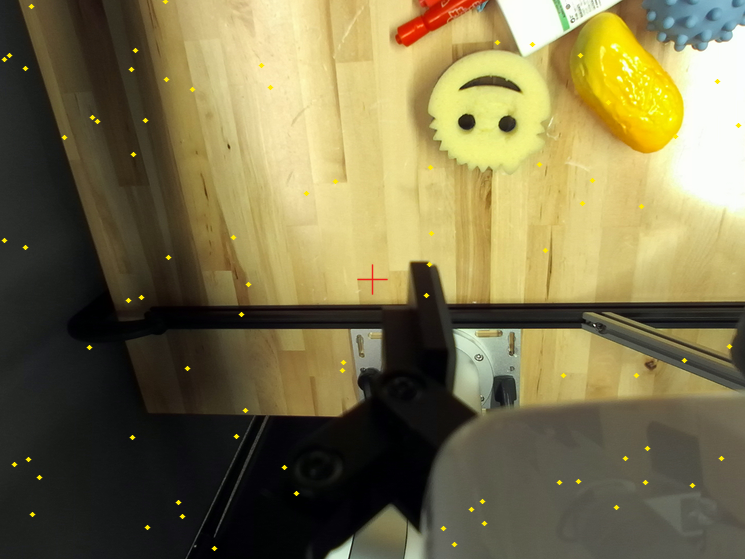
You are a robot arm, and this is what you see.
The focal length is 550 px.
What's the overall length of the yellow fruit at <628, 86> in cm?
11.4 cm
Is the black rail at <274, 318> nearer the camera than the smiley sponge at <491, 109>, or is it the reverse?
the smiley sponge
